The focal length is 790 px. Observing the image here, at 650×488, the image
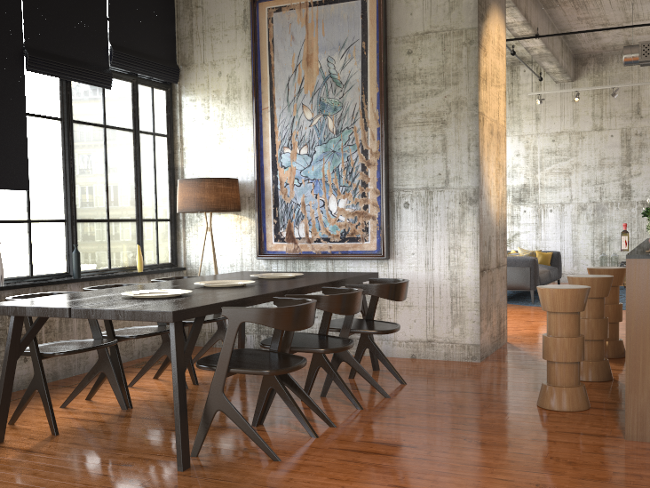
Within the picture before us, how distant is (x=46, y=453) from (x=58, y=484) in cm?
70

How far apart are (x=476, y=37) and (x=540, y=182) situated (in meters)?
11.3

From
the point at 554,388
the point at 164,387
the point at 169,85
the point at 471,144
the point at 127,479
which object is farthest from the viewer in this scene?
the point at 169,85

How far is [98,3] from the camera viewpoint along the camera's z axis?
8.44 m

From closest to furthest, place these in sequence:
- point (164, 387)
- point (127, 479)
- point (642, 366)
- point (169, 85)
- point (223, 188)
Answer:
point (127, 479) < point (642, 366) < point (164, 387) < point (223, 188) < point (169, 85)

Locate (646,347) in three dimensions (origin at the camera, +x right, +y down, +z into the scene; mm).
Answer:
(2141, 690, 5334)

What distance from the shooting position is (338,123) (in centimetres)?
893

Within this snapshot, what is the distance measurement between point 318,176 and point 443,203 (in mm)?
1480

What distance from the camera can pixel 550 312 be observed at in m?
6.34

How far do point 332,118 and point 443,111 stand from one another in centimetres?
126

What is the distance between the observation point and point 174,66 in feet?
31.8

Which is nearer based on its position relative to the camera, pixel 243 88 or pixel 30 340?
pixel 30 340

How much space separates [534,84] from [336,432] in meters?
15.1

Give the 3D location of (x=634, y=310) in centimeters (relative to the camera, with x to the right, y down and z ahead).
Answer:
(207, 45, 536)

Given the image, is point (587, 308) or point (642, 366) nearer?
point (642, 366)

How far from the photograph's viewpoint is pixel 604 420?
5922mm

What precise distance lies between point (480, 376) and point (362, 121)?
3.08 meters

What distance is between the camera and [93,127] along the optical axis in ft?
27.8

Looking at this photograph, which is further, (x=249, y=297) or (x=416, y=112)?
(x=416, y=112)

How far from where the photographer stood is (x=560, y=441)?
17.7 ft

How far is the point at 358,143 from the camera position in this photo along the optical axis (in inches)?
348

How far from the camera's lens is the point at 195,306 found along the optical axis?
5.01 m

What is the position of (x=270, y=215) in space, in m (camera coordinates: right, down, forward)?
(-0.65, -0.34, 9.32)
